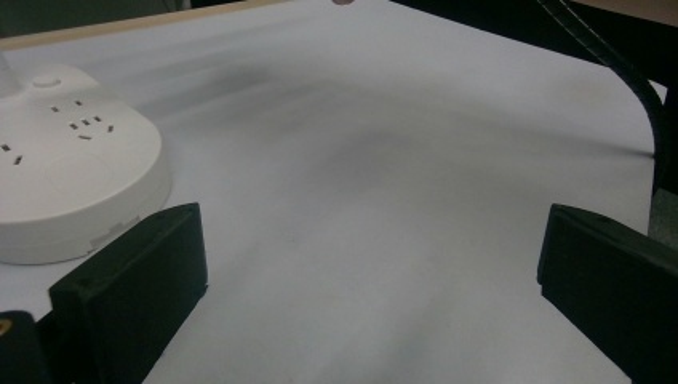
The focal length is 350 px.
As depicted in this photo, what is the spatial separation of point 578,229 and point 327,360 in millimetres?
115

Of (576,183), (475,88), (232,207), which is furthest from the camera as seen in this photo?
(475,88)

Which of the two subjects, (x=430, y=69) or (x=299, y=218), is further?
(x=430, y=69)

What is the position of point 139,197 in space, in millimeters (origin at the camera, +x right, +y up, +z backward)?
(-102, -3, -176)

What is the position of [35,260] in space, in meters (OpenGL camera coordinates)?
(-0.140, -0.031, -0.159)

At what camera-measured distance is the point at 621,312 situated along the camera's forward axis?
0.210 ft

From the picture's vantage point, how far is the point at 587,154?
0.30m

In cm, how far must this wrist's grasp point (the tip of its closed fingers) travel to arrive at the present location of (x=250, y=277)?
8.7

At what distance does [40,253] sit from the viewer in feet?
0.52

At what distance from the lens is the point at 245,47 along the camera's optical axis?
37.8cm

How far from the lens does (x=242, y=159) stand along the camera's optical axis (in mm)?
240

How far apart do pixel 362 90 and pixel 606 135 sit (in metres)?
0.24

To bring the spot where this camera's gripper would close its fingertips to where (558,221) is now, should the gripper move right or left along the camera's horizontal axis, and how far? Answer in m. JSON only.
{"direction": "right", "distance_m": 0.037}

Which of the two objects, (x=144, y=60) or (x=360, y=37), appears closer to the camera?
(x=144, y=60)

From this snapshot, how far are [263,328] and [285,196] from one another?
0.285ft

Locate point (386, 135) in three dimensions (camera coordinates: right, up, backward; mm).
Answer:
(38, 47, -283)

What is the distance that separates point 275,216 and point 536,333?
0.487 ft

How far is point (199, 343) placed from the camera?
0.15 metres

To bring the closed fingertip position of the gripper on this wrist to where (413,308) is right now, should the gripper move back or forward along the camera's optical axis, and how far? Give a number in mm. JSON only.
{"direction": "forward", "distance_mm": 57}

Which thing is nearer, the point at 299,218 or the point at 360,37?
the point at 299,218

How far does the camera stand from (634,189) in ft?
0.88

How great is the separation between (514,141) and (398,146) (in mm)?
108

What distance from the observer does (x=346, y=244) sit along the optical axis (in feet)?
0.64

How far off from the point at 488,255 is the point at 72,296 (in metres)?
0.20

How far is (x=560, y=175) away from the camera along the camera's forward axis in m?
0.27

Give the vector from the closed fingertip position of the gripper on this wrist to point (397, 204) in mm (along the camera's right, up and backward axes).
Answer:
(28, 0, -112)

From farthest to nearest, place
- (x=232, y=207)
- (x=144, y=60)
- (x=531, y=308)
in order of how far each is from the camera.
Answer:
(x=144, y=60)
(x=232, y=207)
(x=531, y=308)
